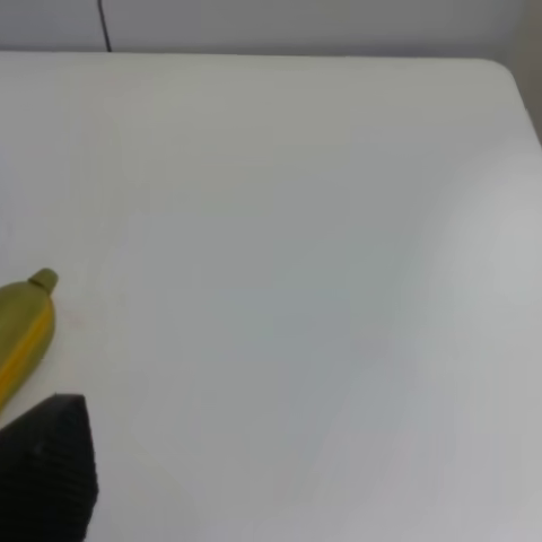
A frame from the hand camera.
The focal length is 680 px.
The cob seen at (12, 340) lies roughly 34.9 centimeters from the fingertips.
